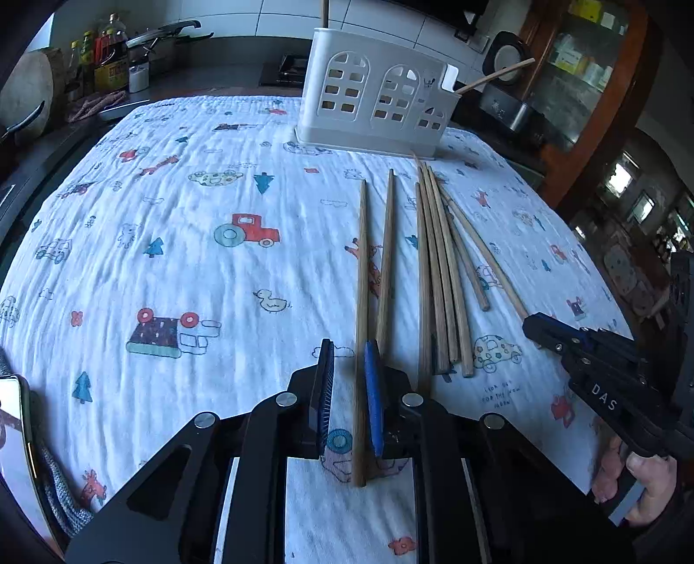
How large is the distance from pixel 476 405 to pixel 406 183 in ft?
0.73

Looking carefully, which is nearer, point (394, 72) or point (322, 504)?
point (322, 504)

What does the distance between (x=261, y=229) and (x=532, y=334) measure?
8.48 inches

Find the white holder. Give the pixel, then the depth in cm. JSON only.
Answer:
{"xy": [373, 109], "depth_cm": 25.8}

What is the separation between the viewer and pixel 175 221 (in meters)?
0.16

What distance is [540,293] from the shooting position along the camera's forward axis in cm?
21.7

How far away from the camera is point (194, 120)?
0.28 m

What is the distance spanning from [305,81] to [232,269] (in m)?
0.25

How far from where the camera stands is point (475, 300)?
0.19 metres

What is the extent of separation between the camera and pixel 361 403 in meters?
0.12

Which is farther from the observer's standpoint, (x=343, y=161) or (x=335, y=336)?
(x=343, y=161)

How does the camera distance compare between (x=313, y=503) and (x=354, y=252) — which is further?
(x=354, y=252)

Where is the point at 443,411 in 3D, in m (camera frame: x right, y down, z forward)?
(0.027, 0.038, 0.068)

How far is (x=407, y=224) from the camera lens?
0.730ft

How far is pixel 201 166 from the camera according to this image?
8.36 inches

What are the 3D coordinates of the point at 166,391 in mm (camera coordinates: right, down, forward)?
(-90, 54, 100)

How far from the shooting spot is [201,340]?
121 millimetres
